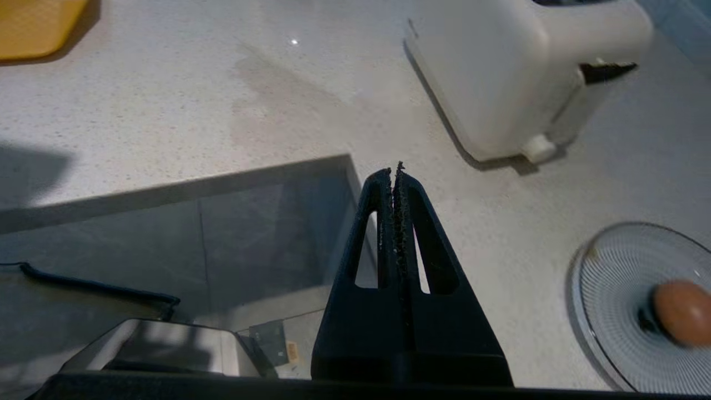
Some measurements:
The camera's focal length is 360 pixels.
larger camera distance the point at (542, 313) or the point at (15, 50): the point at (15, 50)
closer to viewer the white toaster near (517, 72) vs the point at (634, 83): the white toaster near (517, 72)
the pale ribbed dish near (622, 310)–the white toaster near (517, 72) distance: 20.9 centimetres
